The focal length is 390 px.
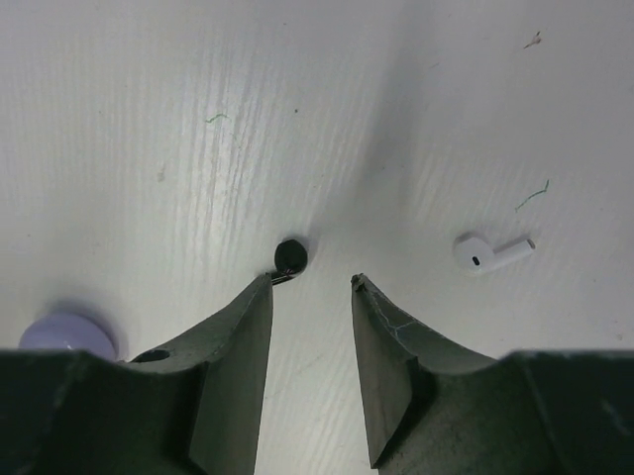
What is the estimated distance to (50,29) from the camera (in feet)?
0.51

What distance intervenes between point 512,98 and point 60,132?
0.19 m

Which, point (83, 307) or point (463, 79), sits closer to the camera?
point (463, 79)

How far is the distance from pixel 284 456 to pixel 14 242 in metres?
0.19

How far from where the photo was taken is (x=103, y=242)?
19.1 cm

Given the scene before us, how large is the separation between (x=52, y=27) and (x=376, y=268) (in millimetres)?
170

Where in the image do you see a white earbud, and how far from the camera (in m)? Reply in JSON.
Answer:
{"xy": [485, 252], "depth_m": 0.163}

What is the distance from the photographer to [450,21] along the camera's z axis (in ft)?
0.46

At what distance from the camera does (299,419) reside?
0.22 meters

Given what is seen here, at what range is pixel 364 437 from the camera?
22.1 centimetres

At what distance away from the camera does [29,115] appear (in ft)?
0.56

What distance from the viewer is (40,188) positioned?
0.601 ft

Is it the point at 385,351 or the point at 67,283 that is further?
the point at 67,283

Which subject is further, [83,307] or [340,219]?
[83,307]

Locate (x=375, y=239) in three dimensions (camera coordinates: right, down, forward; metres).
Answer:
(0.027, 0.001, 0.175)

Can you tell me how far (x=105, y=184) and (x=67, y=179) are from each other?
0.02m

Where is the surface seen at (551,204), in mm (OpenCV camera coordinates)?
(98, -14, 160)

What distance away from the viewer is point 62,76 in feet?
0.53

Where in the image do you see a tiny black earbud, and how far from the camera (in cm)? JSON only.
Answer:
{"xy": [289, 255], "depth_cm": 17.8}

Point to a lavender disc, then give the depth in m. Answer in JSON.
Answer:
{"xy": [64, 335], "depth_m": 0.194}
